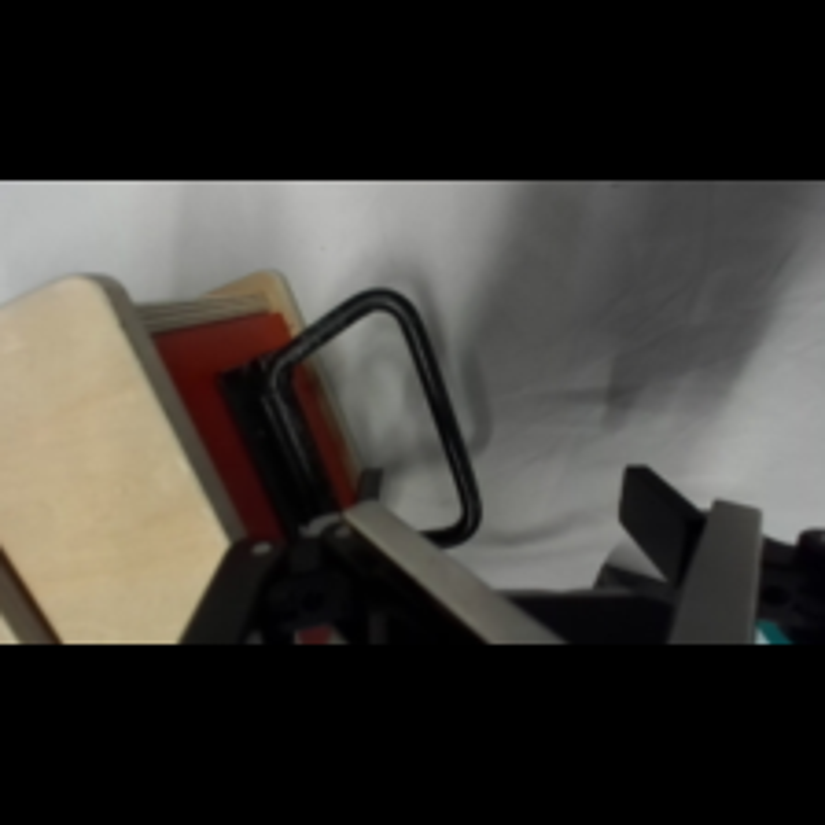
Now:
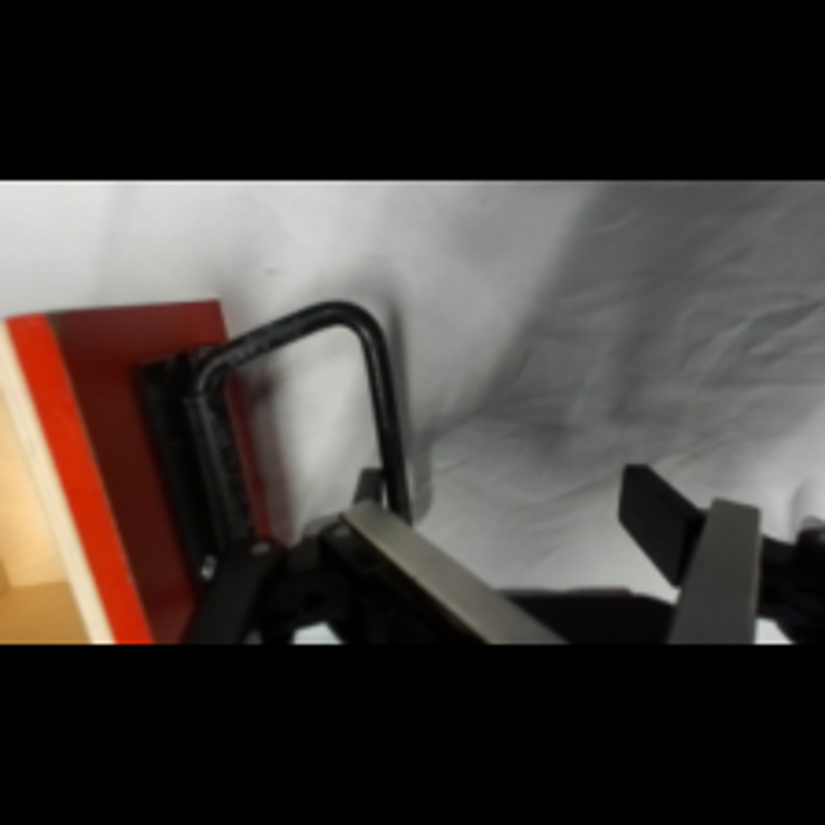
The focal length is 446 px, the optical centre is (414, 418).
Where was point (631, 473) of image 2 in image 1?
on the gripper
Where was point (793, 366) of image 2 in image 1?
out of view
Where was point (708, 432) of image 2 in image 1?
out of view
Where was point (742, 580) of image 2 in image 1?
on the gripper
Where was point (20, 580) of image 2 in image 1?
hidden
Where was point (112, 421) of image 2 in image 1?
moved
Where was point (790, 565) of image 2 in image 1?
on the gripper
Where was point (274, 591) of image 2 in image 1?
on the gripper
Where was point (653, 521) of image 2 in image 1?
on the gripper
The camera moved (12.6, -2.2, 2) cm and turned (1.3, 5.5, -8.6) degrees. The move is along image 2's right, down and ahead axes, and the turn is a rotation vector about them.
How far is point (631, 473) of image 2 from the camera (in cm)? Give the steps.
Same point in image 1: it moves with the camera, so can't triangulate
Estimated depth ≈ 13.6 cm
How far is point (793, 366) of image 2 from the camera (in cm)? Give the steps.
Same point in image 1: out of view, so can't triangulate
Estimated depth ≈ 15.4 cm
